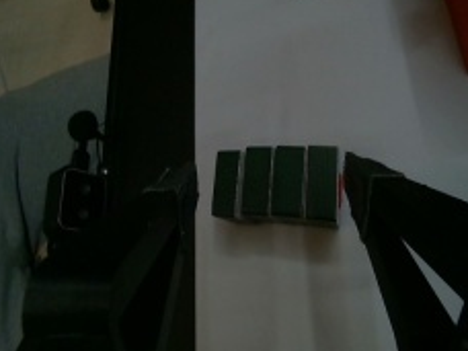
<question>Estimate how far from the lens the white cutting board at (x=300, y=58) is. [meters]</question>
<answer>Approx. 0.259 meters.</answer>
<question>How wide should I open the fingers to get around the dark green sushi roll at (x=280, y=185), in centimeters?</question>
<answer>Approx. 1.9 centimeters.</answer>
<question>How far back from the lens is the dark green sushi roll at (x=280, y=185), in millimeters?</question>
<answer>Approx. 207 millimeters.</answer>
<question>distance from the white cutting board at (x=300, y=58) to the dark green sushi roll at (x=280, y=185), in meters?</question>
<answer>Approx. 0.090 meters.</answer>
